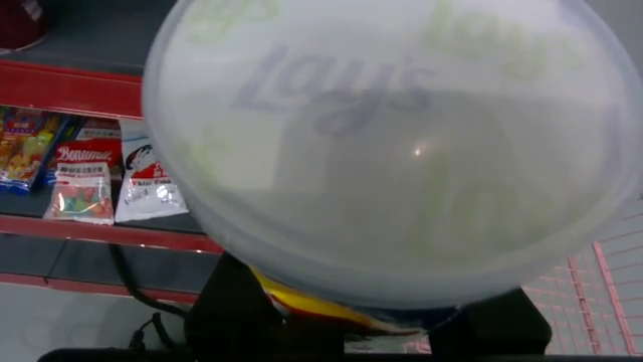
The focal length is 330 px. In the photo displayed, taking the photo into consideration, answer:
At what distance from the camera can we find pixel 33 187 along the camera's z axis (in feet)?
2.125

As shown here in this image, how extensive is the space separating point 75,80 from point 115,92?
3.1 centimetres

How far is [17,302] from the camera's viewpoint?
100.0 cm

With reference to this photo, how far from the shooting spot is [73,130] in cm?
71.2

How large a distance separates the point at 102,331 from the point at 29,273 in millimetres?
267

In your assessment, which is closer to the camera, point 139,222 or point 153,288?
point 139,222

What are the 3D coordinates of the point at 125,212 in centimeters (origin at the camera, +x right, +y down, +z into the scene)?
(-37.8, 5.7, 64.0)

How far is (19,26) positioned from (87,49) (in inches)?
1.82

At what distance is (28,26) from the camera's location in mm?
270

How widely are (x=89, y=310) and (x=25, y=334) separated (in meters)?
0.176

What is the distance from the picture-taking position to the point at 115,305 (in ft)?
3.354

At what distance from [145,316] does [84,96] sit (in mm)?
937

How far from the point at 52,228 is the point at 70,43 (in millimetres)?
519

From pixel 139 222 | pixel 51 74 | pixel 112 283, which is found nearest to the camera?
pixel 51 74

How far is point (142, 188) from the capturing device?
64.7cm

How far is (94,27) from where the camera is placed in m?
0.297

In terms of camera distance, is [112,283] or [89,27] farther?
[112,283]

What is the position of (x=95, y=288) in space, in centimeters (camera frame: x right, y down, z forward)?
(-65.7, 30.7, 96.8)

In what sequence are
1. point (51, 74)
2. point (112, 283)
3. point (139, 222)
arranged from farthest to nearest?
1. point (112, 283)
2. point (139, 222)
3. point (51, 74)

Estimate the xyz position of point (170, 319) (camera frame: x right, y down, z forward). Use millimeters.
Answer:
(-460, 418, 1016)

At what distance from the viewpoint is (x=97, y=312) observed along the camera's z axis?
1.009m

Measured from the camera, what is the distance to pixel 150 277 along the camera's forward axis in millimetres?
975

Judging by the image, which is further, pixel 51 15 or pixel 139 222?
pixel 139 222
